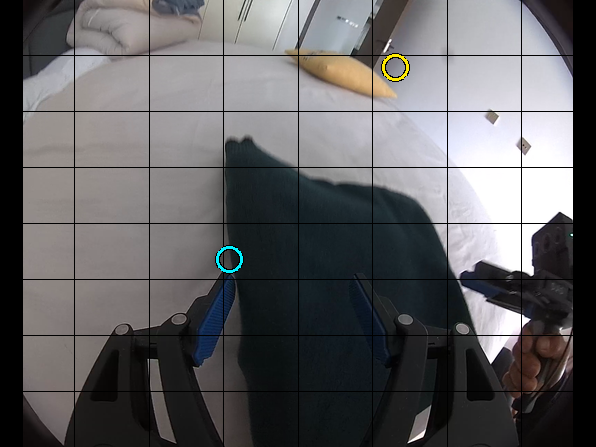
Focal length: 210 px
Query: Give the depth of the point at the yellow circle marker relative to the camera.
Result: 72.0in.
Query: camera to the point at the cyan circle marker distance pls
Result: 8.3in.
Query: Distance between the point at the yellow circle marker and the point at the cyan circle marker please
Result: 113.3in.
